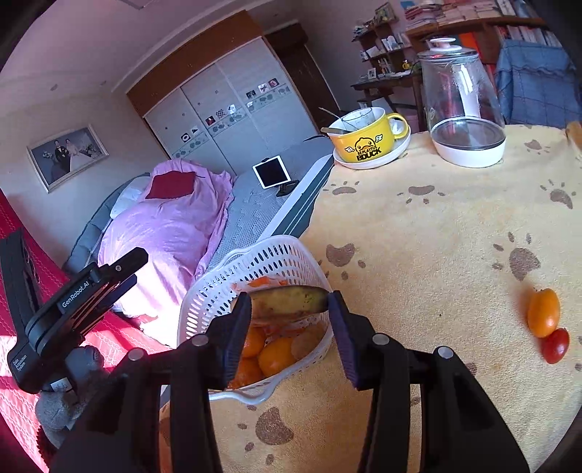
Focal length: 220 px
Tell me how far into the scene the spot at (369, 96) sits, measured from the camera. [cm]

Approximately 230.1 centimetres.

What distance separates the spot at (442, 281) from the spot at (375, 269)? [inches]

I get 3.2 inches.

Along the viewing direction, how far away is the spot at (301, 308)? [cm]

Roughly 13.3 centimetres.

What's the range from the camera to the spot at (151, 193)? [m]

The depth is 1.625 metres.

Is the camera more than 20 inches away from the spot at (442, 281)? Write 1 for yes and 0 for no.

0

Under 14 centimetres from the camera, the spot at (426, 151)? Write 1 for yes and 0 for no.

0

